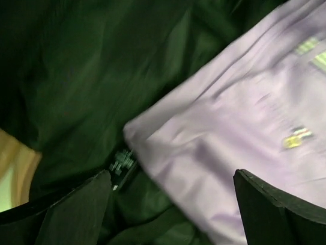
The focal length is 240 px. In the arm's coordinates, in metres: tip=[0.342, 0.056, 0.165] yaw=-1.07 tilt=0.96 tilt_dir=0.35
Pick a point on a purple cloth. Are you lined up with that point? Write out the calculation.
Purple cloth: pixel (257, 120)
Spot straight below the gripper: (156, 168)
Gap right in the image ~ 0.117 m
Gap up in the image ~ 0.053 m
Image right, in the arm's axes = (cos(yaw), sin(yaw)) = (cos(-1.07), sin(-1.07)) = (0.480, -0.877)
Image up, in the arm's axes = (-sin(yaw), cos(yaw)) = (0.877, 0.480)
Move = gap right * image right + gap up * image up = 0.117 * (0.480, -0.877) + 0.053 * (0.877, 0.480) = (0.103, -0.077) m
Goal = tip + move = (0.342, 0.056) + (0.103, -0.077) = (0.445, -0.021) m
Distance to move = sqrt(0.103**2 + (-0.077)**2) = 0.129 m
Lined up (within 0.02 m)? 0.129 >= 0.02, so no
